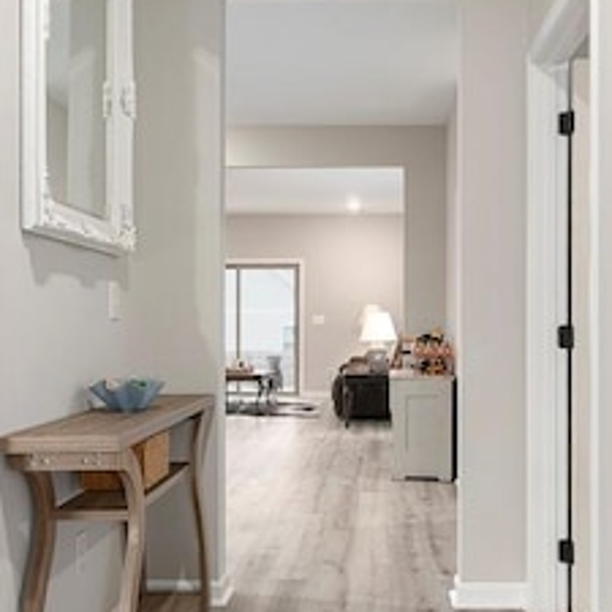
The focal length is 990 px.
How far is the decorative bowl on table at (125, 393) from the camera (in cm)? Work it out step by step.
Endpoints: (87, 393), (162, 393)
Physical span ≈ 21.6 cm
Span in pixels = 162 - 87 = 75 px
Depth = focal length × physical span / span in pixels = 990 × 21.6 / 75 = 285.1 cm
